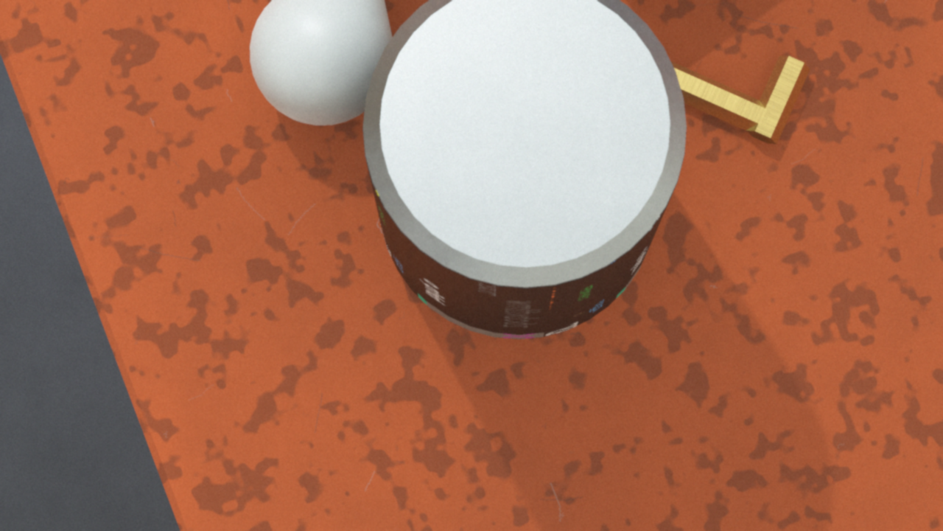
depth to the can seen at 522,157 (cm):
60
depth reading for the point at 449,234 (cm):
60
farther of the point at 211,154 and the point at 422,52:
point at 211,154
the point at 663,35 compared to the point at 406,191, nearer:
point at 406,191
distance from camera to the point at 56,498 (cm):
155
